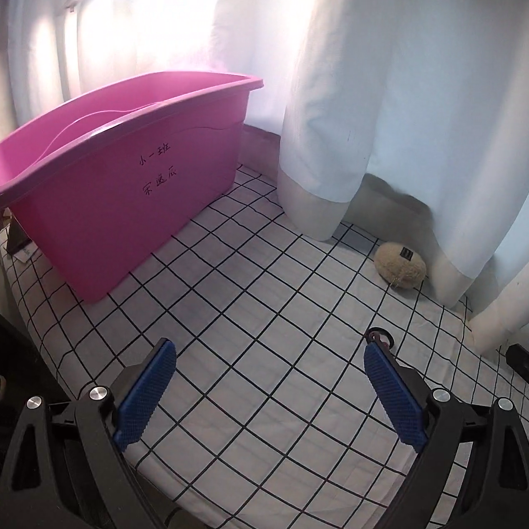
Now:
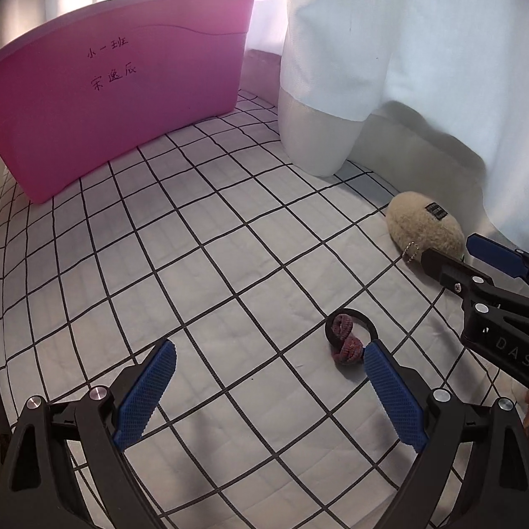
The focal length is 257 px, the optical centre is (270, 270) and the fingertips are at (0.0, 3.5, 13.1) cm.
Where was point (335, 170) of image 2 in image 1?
[332, 233]
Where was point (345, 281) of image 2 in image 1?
[364, 311]
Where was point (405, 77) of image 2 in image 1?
[375, 156]
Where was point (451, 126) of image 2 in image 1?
[408, 188]
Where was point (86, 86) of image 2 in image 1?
[138, 192]
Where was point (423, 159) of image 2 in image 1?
[388, 212]
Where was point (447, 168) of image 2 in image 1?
[405, 216]
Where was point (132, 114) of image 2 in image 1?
[170, 210]
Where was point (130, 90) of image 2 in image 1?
[169, 189]
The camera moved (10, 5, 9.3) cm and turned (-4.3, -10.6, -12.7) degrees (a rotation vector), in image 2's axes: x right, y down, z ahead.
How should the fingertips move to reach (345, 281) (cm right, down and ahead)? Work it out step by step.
In image 1: (364, 311)
Lens distortion: too large to triangulate
Depth ≈ 17.8 cm
Right of the camera = (x - centre x) · depth / focal length = (345 - 270) · 17.8 / 257 = 5.2 cm
Down from the camera = (y - centre y) · depth / focal length = (281 - 270) · 17.8 / 257 = 0.8 cm
Offset = (right, down, depth) - fingertips = (5.2, 0.8, 17.8) - (0.0, 3.5, 13.1) = (5.2, -2.7, 4.7) cm
Is that point where the fingertips would close? no
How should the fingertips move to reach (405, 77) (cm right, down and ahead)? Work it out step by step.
In image 1: (375, 156)
Lens distortion: too large to triangulate
Depth ≈ 17.4 cm
Right of the camera ≈ 13.3 cm
Down from the camera ≈ -19.1 cm
Offset = (right, down, depth) - fingertips = (13.3, -19.1, 17.4) - (0.0, 3.5, 13.1) = (13.3, -22.6, 4.3) cm
Is that point where the fingertips would close? no
